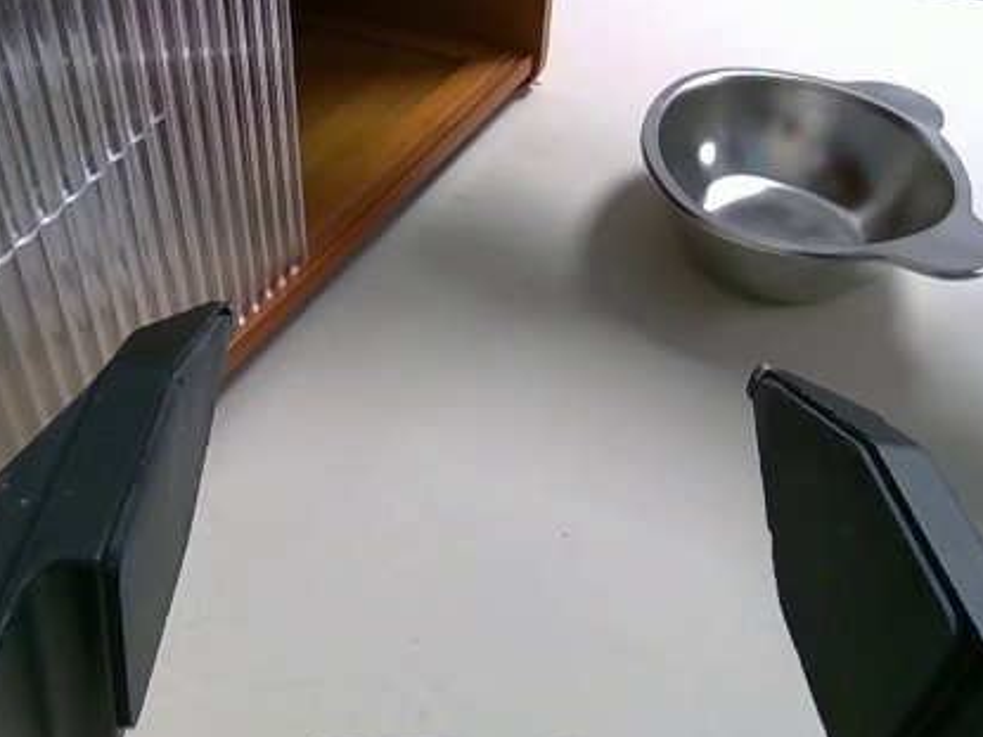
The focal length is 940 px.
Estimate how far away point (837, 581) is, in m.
0.088
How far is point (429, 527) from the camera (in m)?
0.244
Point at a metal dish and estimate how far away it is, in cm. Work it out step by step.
Location: (808, 186)
Endpoints: (671, 199), (955, 158)
Size in the image = sqrt((955 - 671)**2 + (199 - 158)**2) = 287 px
Real size ~ 10.3 cm
Depth = focal length * real size / size in the image = 940 * 10.3 / 287 = 33.7 cm
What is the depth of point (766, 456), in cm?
10.8
